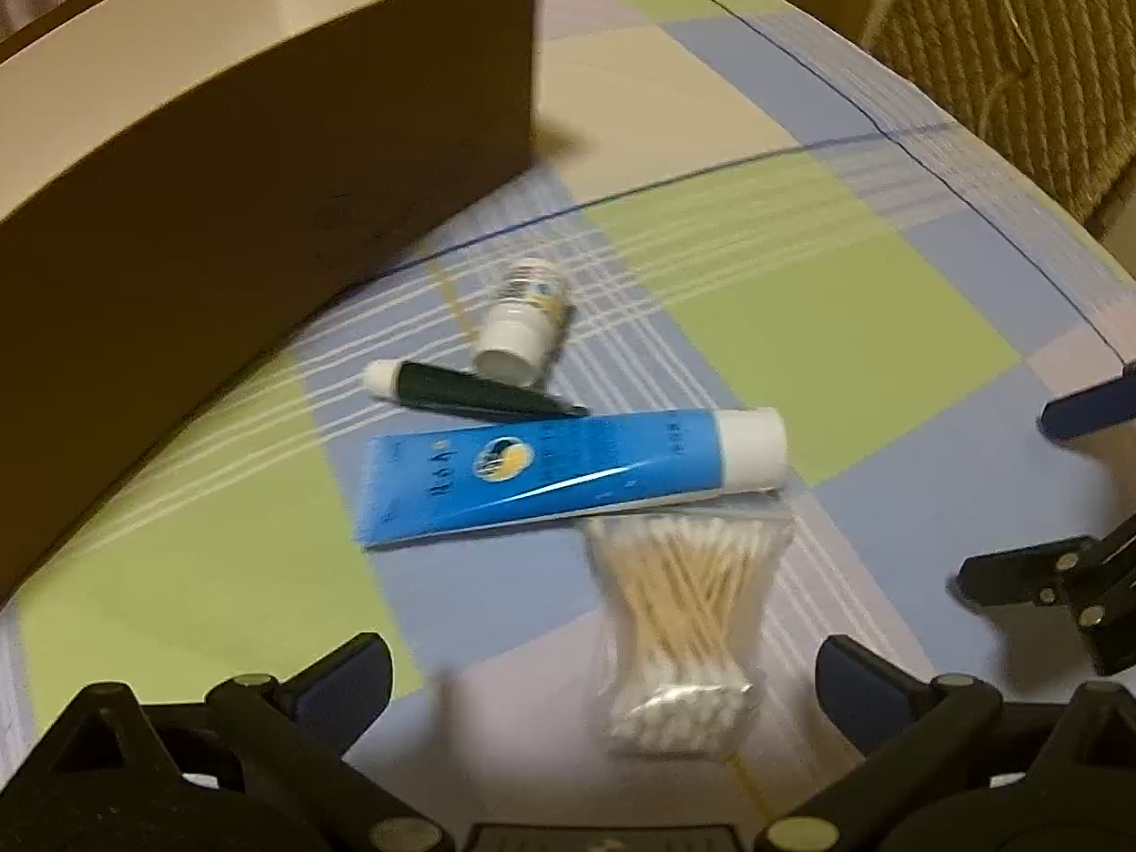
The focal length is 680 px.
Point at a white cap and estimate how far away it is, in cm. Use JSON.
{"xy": [754, 450], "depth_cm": 20.3}
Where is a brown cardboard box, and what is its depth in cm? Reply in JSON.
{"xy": [190, 169], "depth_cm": 16.3}
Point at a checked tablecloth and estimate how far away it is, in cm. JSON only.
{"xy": [799, 280], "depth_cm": 28.3}
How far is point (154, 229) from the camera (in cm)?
16.6
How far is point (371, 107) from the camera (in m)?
0.206
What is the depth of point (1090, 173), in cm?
58.3
